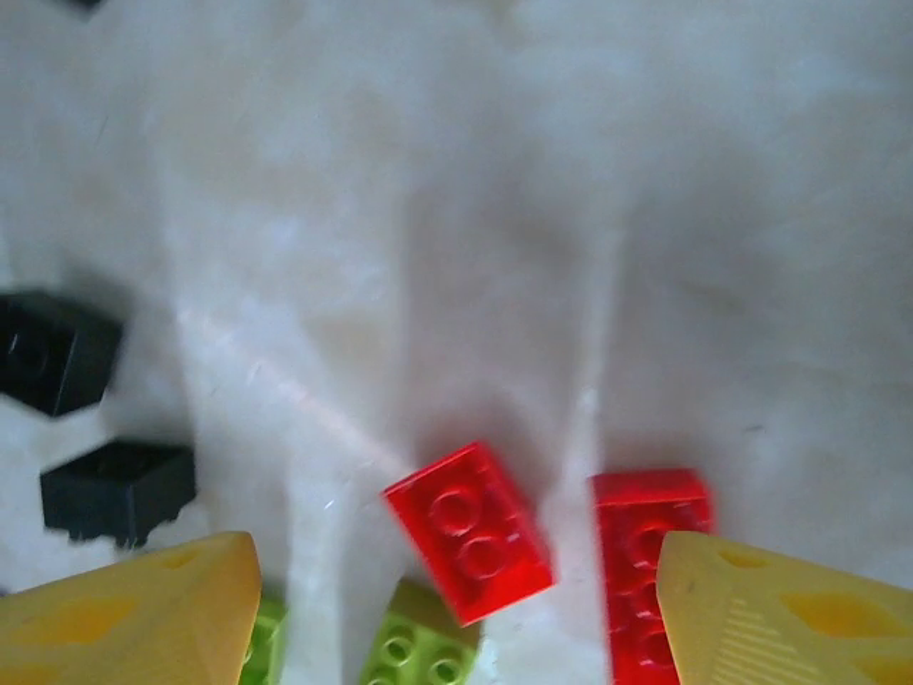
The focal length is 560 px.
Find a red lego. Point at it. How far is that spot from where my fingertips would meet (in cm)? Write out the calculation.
Where the fingertips would meet: pixel (460, 560), depth ≈ 9.3 cm
Red lego: pixel (461, 507), depth ≈ 16.3 cm
Ahead = object depth − fingertip depth = 16.3 − 9.3 = 7.0 cm
Right of the fingertips ≈ 0.1 cm
Down from the fingertips ≈ 1.1 cm
Straight-line distance = √(ahead² + right² + down²) = √(7.0² + 0.1² + 1.1²) = 7.1 cm
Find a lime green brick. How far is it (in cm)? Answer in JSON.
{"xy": [420, 648], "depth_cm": 17.3}
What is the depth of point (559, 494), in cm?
17.9
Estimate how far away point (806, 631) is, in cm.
6.2
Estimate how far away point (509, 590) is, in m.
0.163
